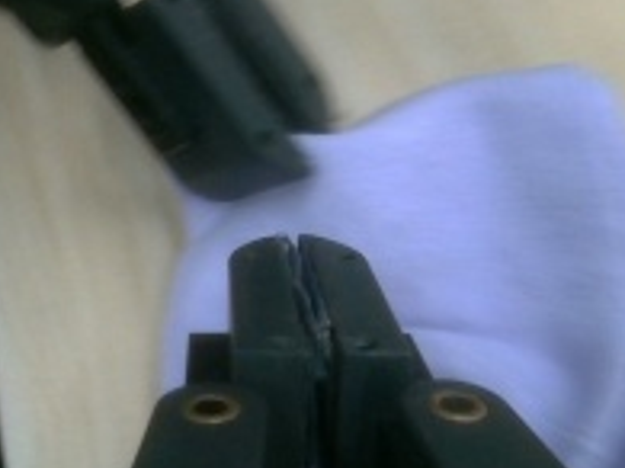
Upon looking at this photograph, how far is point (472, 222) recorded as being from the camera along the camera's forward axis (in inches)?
4.49

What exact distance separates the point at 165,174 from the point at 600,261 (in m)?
0.091

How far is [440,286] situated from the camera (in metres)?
0.111

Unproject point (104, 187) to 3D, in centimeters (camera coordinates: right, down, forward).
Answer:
(-4.7, -1.1, 15.4)

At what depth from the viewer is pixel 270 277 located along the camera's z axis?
0.277 ft

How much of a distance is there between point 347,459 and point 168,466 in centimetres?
2.2

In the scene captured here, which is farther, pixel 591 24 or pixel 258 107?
pixel 591 24

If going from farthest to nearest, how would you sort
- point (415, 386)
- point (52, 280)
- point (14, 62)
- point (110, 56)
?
1. point (14, 62)
2. point (52, 280)
3. point (110, 56)
4. point (415, 386)

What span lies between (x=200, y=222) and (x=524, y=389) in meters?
0.072

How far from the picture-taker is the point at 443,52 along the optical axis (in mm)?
178

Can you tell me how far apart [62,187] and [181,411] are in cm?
10.3

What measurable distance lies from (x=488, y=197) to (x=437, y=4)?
8.8cm

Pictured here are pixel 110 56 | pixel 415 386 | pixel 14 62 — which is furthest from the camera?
pixel 14 62

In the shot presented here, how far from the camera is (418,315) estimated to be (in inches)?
4.31

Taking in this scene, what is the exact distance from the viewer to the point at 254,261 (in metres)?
0.088

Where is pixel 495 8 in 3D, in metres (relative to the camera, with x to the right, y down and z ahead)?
(0.046, -0.058, 0.186)

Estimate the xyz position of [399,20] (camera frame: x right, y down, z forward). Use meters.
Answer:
(0.021, -0.054, 0.182)

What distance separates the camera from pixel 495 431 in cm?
6.2

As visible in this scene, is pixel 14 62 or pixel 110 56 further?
pixel 14 62

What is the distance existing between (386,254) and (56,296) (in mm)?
72

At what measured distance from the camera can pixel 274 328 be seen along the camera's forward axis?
0.074m

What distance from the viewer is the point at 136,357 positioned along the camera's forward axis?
13.6 cm

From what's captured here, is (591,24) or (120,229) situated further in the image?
(591,24)
